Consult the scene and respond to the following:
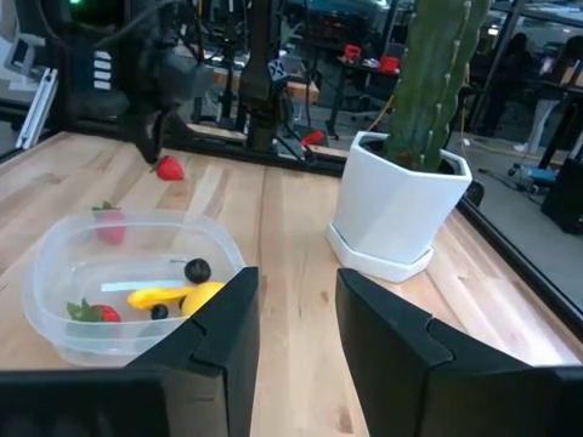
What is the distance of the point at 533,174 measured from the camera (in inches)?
149.53

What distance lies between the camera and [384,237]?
1.464 ft

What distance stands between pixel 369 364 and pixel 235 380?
1.36 inches

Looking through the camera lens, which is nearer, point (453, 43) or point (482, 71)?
point (453, 43)

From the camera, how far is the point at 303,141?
0.786m

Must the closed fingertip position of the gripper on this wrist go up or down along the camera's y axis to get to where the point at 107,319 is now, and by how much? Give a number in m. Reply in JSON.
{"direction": "down", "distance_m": 0.057}

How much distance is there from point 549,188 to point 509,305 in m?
3.909

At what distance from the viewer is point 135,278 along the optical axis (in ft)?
1.220

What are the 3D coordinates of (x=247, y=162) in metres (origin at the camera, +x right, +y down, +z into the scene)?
(-0.083, -0.104, 0.727)

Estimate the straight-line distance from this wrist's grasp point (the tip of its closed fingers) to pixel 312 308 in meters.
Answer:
0.294

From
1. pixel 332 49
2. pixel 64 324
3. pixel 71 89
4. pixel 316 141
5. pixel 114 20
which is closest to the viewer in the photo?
pixel 64 324

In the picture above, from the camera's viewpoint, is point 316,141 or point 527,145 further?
point 527,145

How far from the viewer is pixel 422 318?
7.8 centimetres

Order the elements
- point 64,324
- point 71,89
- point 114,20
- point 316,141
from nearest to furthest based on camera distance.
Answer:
point 64,324 < point 114,20 < point 71,89 < point 316,141

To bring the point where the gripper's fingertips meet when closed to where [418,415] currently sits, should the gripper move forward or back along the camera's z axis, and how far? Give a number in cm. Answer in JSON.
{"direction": "back", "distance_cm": 4.4}

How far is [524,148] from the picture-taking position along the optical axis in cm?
458.2

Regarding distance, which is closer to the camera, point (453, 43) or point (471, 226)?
point (453, 43)

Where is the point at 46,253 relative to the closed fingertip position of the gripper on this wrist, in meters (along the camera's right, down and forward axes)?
(-0.214, 0.011, 0.216)

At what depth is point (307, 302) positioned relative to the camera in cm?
40.1

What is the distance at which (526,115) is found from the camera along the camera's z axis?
4469 millimetres

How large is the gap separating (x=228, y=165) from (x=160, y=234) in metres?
0.311

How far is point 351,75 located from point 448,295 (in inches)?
164.62

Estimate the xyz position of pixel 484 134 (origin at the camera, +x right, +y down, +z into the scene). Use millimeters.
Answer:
(2242, -988, 4744)

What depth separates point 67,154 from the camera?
60.5cm

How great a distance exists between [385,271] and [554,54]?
4.581m

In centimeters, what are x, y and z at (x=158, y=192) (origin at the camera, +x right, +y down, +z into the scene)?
(-19.1, -3.7, 55.6)

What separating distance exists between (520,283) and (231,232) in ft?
1.240
